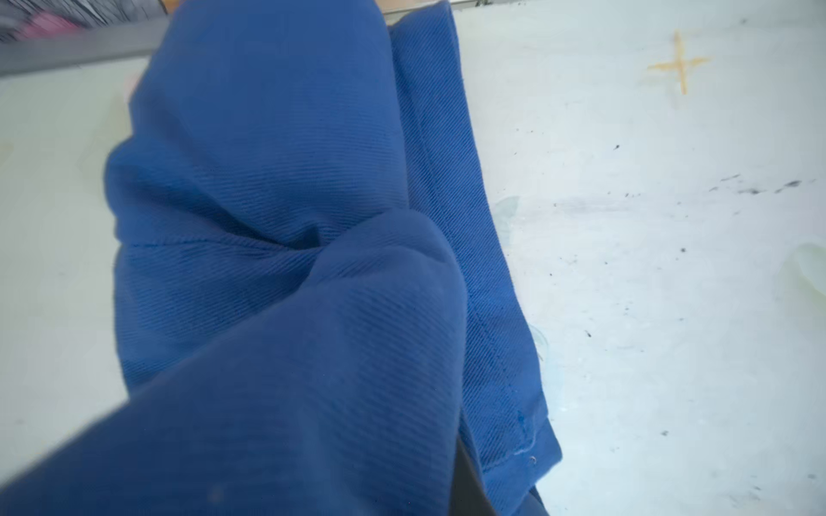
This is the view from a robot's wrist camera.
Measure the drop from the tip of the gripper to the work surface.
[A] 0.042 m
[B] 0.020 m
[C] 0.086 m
C

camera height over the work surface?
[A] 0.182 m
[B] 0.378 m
A

